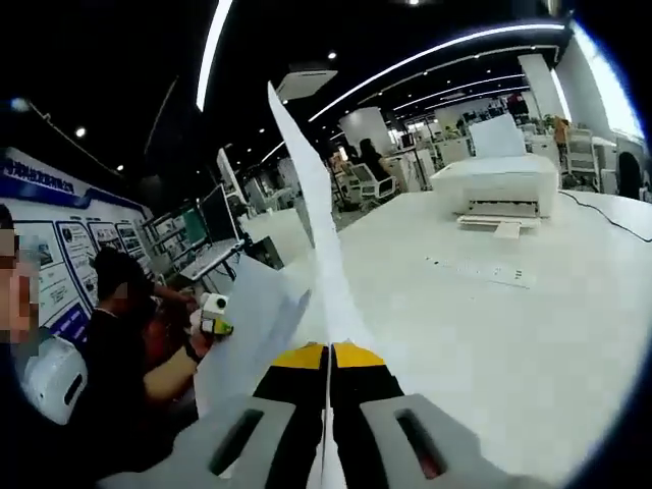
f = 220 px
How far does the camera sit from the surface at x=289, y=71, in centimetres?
Depth: 212.6 centimetres.

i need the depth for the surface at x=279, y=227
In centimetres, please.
It's roughly 211.5 centimetres from the lens.

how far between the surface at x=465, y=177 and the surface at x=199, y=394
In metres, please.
Somewhere around 0.855 metres.

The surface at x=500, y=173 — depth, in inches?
Approximately 15.8 inches.

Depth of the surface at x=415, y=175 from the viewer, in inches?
Looks like 132.8 inches.

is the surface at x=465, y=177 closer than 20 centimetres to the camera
no

